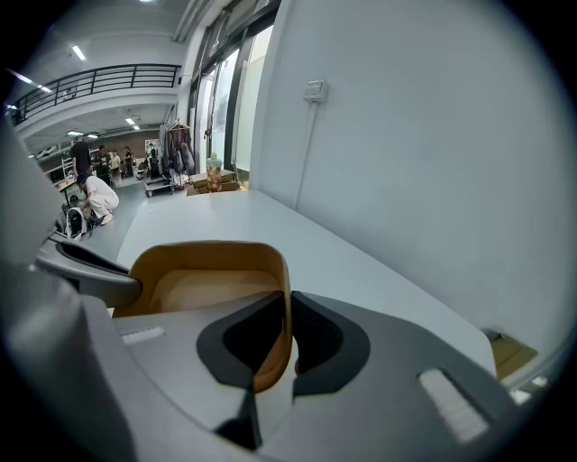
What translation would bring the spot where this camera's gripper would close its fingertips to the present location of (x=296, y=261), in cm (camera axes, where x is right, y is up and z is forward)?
(2.5, -3.1, 20.8)

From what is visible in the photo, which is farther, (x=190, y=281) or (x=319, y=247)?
(x=319, y=247)

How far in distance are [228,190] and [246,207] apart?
0.376 metres

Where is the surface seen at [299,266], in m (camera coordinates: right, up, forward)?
(0.026, -0.093, 0.301)

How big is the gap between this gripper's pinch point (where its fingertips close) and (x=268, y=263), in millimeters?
35

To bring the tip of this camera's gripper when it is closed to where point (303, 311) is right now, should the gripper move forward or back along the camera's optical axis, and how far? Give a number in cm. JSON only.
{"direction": "back", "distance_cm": 2.3}

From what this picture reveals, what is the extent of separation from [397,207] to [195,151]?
3.382 metres

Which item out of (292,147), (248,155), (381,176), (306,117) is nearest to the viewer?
(381,176)

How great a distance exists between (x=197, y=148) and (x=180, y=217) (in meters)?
2.889

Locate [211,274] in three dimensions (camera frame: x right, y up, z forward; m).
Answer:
(-0.086, -0.055, 0.135)

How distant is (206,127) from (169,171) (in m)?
1.394

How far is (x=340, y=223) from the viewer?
499 millimetres

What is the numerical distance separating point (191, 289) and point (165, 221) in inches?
15.43

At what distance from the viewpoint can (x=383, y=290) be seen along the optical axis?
0.851 ft

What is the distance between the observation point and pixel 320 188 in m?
0.526

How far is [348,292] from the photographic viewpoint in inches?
9.83

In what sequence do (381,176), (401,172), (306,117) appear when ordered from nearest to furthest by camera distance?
1. (401,172)
2. (381,176)
3. (306,117)

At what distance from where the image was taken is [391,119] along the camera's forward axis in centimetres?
28.7

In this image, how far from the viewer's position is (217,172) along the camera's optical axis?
2.100ft

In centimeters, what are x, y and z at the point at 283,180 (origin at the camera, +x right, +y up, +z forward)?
(-2.3, 22.3, 64.3)

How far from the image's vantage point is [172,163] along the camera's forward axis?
2.213 metres

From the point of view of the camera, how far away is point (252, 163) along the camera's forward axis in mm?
735

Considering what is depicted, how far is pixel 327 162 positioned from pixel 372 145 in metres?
0.172

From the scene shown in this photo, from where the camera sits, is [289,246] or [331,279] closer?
[331,279]

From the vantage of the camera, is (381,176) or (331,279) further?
(381,176)

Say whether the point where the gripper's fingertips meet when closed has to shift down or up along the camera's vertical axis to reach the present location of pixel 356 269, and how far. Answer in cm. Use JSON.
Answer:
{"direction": "down", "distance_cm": 5.7}

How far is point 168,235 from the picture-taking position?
31.0 centimetres
